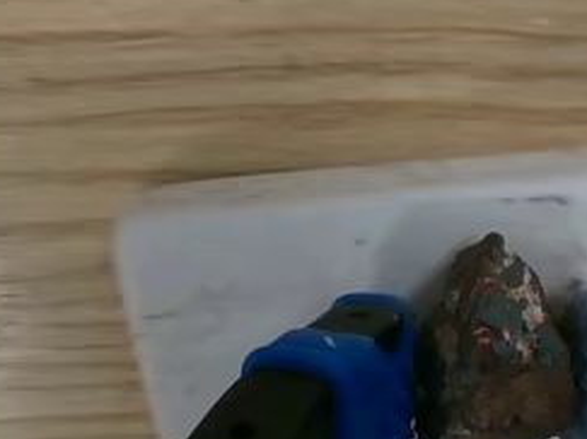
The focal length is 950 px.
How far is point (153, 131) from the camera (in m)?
0.12
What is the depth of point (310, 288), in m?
0.11
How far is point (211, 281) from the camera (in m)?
0.11
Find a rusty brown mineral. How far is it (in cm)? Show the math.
Pixel: (493, 360)
Edges: (416, 356), (568, 356)
Size in pixels = 568 - 416 = 152 px
Actual size ~ 1.9 cm
Distance from the camera = focal length * actual size / size in pixels = 950 * 1.9 / 152 = 11.9 cm
